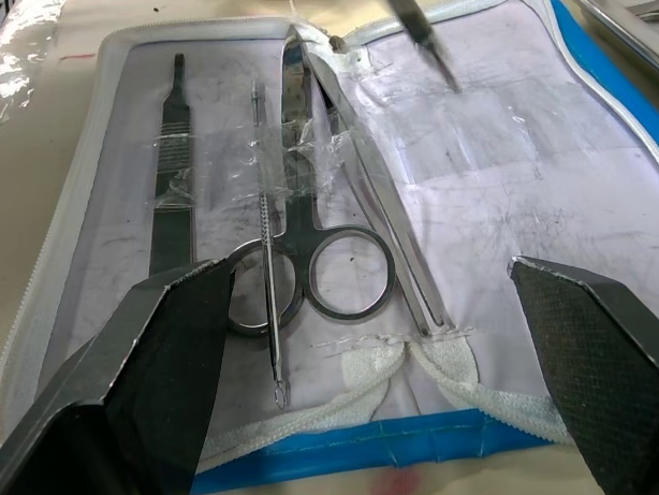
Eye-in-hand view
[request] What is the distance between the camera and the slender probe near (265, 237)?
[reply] 11.0 cm
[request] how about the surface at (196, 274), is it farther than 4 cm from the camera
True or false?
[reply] True
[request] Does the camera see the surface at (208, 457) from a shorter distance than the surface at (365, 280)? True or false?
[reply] True
